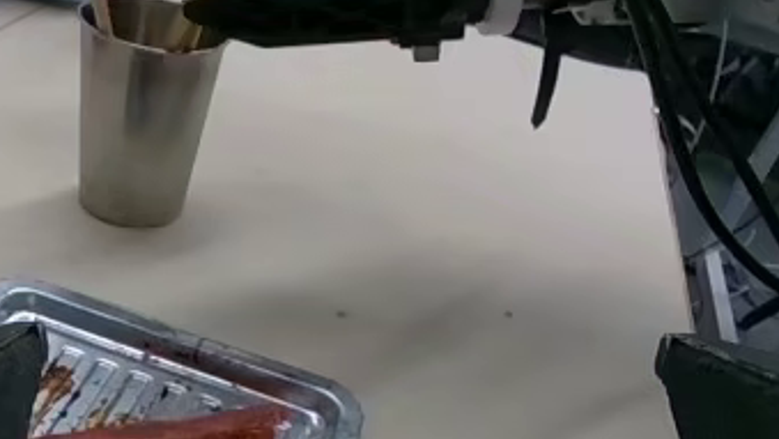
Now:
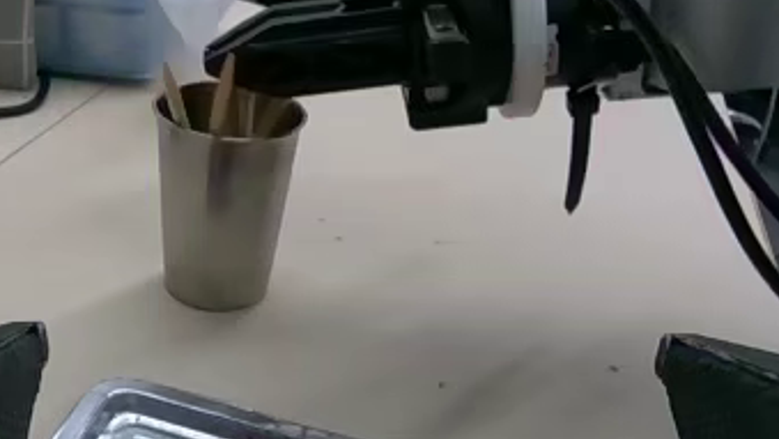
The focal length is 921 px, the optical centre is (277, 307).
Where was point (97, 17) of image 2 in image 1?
out of view
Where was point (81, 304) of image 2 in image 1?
out of view
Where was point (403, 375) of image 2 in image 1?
[306, 302]
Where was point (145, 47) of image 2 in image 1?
out of view
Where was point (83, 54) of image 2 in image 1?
out of view
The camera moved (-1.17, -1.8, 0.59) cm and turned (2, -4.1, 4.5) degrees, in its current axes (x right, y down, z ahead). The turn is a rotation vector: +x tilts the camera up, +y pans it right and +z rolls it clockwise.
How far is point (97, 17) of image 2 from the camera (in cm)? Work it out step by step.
Match in image 1: out of view, so can't triangulate
Depth by eye: about 54.9 cm
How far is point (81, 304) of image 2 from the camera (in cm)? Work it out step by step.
Match in image 1: out of view, so can't triangulate
Depth by eye: about 39.1 cm
